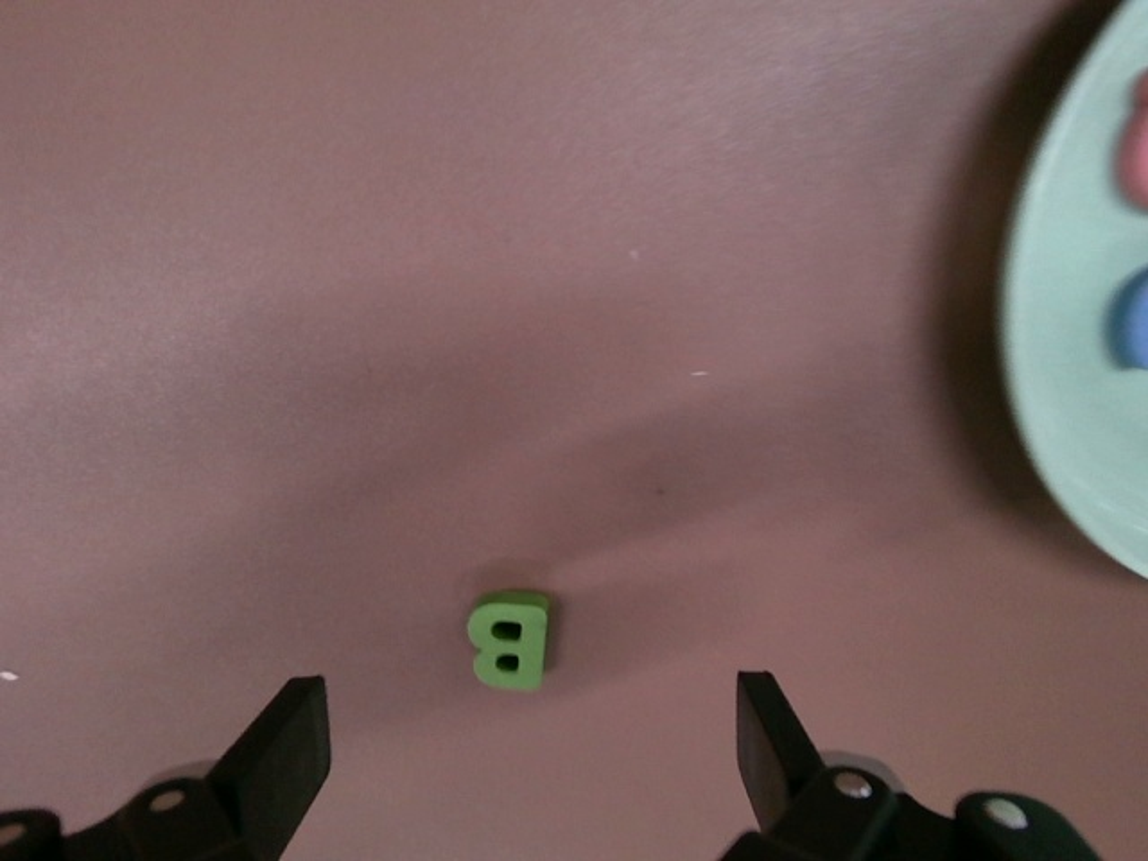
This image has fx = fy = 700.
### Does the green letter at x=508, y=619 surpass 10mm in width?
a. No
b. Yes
b. Yes

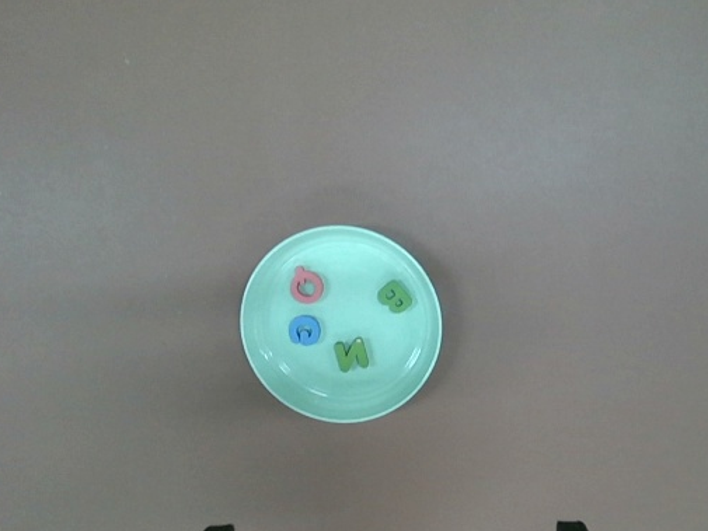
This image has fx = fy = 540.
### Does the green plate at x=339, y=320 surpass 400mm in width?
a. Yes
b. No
b. No

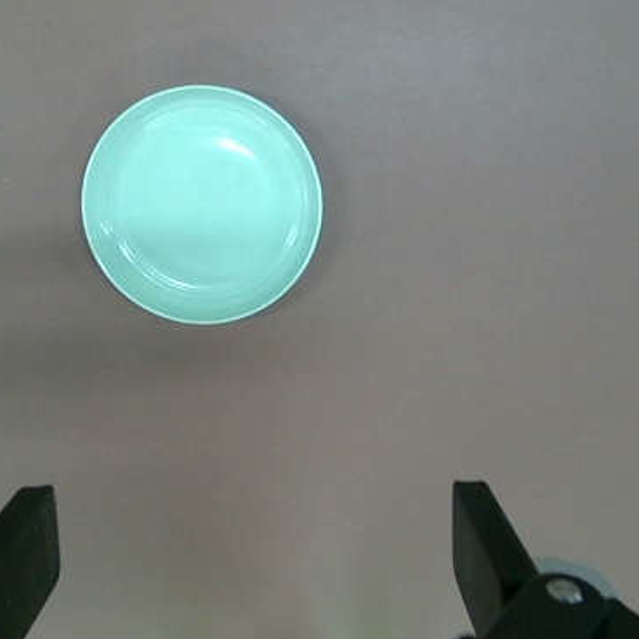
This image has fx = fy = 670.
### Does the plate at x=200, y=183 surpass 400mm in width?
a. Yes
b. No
b. No

